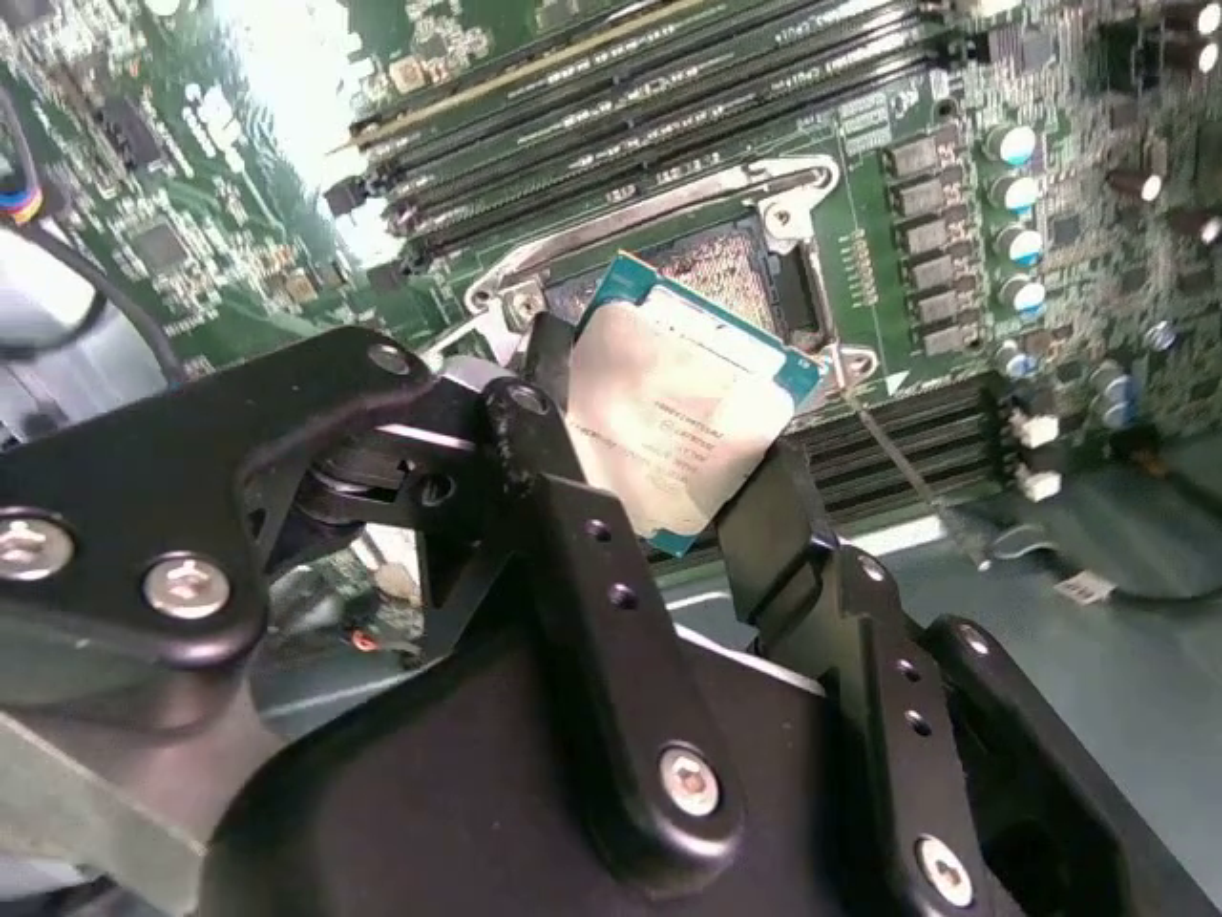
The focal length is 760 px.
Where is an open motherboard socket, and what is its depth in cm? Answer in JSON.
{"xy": [715, 260], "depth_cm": 20.0}
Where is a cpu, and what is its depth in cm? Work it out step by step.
Location: (671, 405)
Opposite edges: (571, 359), (756, 465)
Size in pixels = √((756 − 571)² + (465 − 359)²) = 213 px
Real size ≈ 4.3 cm
Depth = focal length × real size ÷ size in pixels = 760 × 4.3 ÷ 213 = 15.3 cm
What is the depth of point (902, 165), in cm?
18.5
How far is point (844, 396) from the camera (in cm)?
22.2
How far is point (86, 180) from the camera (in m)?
0.193
